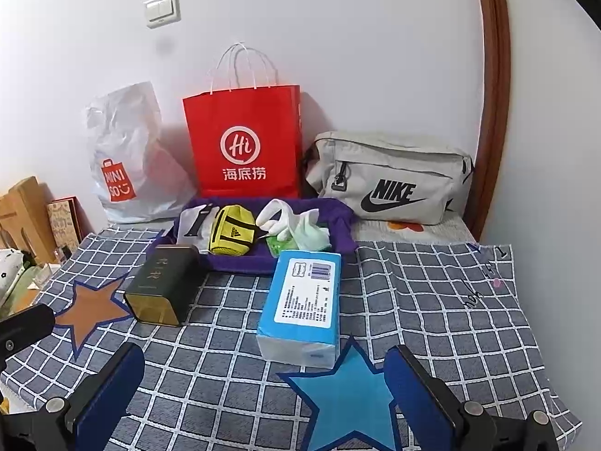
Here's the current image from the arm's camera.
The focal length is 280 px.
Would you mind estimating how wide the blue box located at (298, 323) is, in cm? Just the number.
8.8
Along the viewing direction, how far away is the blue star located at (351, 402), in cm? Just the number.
27.6
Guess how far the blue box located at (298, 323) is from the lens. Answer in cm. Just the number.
30.8
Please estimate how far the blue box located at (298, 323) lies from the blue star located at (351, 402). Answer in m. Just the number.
0.109
